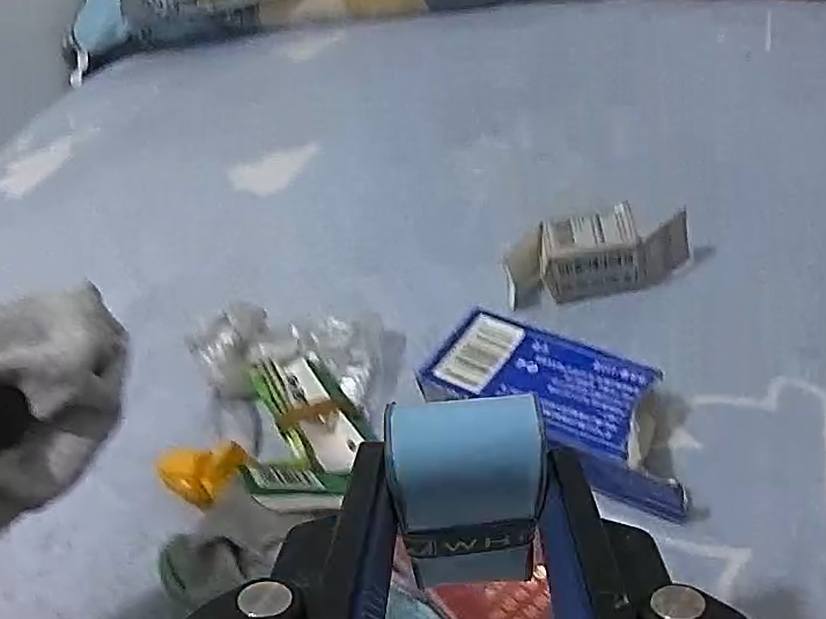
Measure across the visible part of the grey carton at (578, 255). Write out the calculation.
True size ~ 9.5 cm
Opposite edges: (505, 270), (687, 234)
Size in the image = sqrt((687 - 505)**2 + (270 - 234)**2) = 186 px
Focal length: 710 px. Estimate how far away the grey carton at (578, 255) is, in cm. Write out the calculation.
Distance from the camera = focal length * true size / size in the image = 710 * 9.5 / 186 = 36.3 cm
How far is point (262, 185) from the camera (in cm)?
54.5
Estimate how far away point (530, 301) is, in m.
0.371
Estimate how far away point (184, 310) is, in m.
0.432
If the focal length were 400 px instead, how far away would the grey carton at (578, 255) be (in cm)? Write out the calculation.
Distance from the camera = focal length * true size / size in the image = 400 * 9.5 / 186 = 20.4 cm
